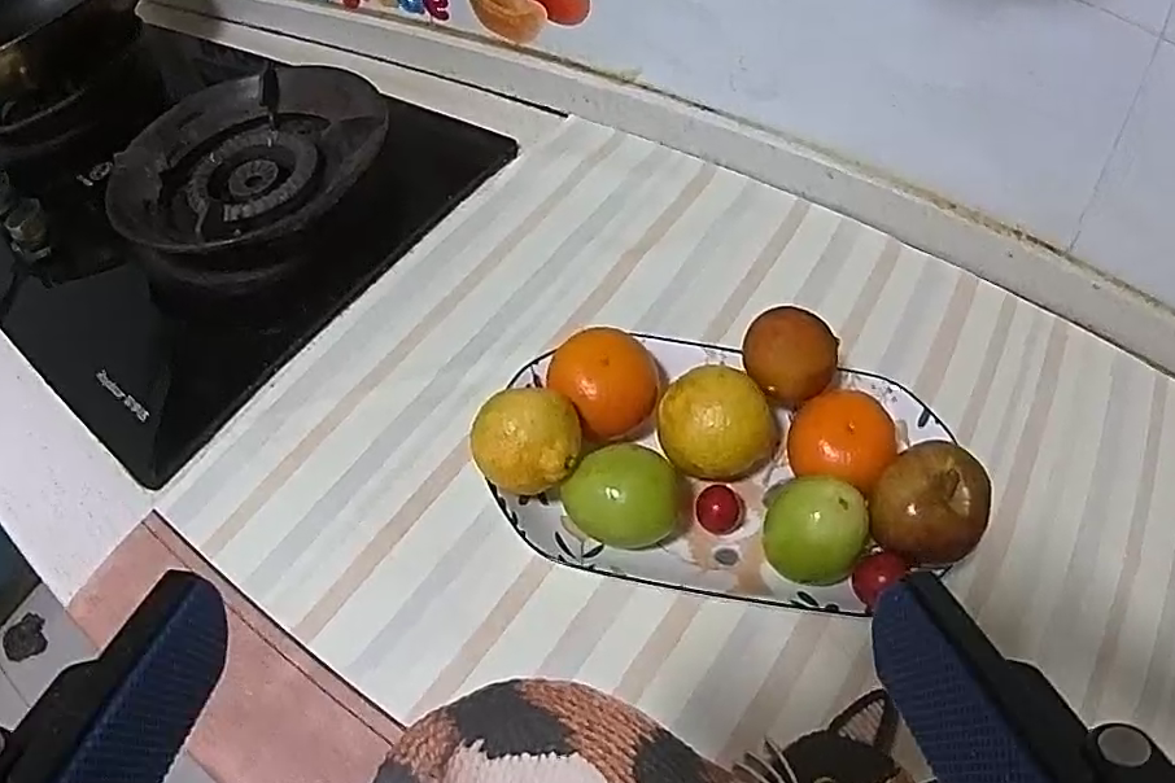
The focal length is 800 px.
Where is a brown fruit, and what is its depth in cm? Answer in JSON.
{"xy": [787, 349], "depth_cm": 42.1}
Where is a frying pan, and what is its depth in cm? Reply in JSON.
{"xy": [53, 22], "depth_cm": 62.2}
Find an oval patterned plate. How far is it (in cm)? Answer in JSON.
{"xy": [730, 565], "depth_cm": 40.7}
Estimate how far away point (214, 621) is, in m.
0.11
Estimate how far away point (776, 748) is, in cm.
35.2
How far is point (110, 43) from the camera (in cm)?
72.8
